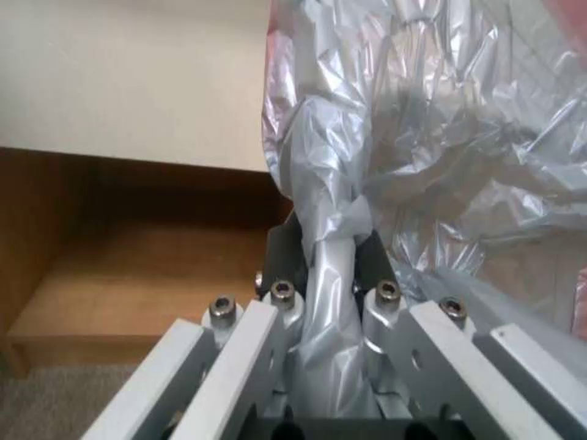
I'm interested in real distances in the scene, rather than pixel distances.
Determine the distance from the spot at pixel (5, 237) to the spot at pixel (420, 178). 48.9 cm
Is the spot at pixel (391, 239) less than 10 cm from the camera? nope
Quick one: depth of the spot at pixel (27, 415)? 38.4 cm
